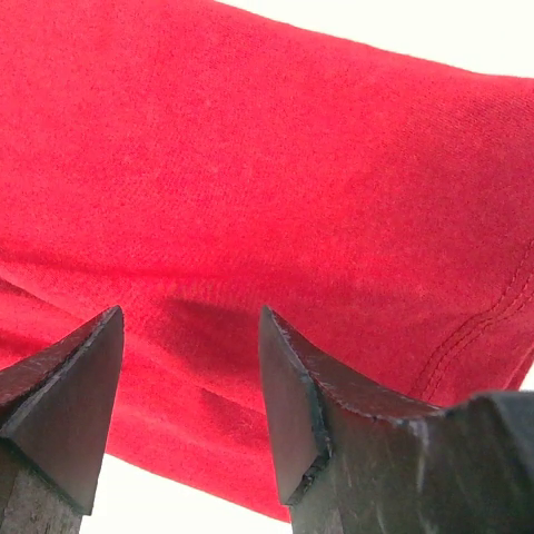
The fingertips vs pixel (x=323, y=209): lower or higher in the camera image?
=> Lower.
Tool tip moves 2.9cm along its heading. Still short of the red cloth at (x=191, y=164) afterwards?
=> Yes.
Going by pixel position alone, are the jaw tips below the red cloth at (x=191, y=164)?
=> Yes.
